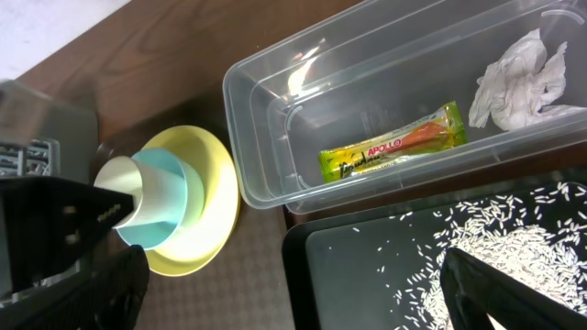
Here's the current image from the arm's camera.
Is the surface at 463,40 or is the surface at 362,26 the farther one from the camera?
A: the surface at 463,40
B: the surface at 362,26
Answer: A
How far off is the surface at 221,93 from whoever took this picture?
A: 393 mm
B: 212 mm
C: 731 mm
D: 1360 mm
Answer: A
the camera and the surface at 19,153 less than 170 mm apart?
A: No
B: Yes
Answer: A
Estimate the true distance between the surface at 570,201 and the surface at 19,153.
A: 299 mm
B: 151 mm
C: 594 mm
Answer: C
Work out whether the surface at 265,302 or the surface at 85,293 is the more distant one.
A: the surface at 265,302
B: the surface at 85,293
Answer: A
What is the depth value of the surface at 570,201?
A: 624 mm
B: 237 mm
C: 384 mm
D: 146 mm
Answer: B
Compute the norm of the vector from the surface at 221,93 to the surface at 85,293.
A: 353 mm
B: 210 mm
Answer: A
